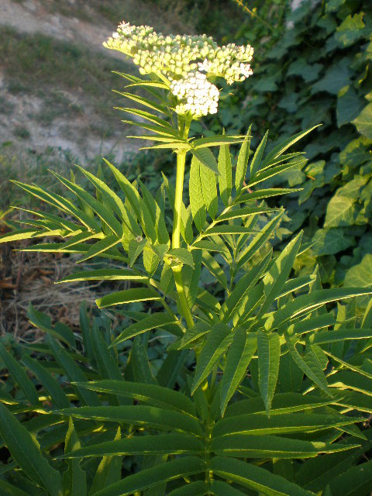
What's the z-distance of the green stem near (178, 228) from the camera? Seen from the camera, the green stem near (178, 228) lies at a depth of 0.841 m.
